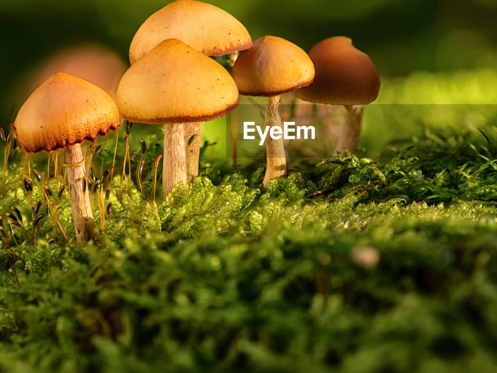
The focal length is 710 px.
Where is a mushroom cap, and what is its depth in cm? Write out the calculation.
Position in the image: (176, 86)
Endpoints: (117, 88), (235, 85)
Size in the image = √((235 - 117)² + (88 - 85)²) = 118 px
Physical size ≈ 2.4 cm
Distance = focal length · physical size / size in the image = 710 · 2.4 / 118 = 14.4 cm
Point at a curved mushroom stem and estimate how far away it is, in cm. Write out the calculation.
Position in the image: (79, 195)
Endpoints: (72, 144), (86, 242)
Size in the image = √((86 - 72)² + (242 - 144)²) = 99 px
Physical size ≈ 2.0 cm
Distance = focal length · physical size / size in the image = 710 · 2.0 / 99 = 14.3 cm
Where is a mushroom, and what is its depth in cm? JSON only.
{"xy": [197, 37], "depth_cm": 15.8}
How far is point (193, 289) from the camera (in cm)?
10.1
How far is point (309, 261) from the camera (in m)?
0.10
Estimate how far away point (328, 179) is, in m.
0.19
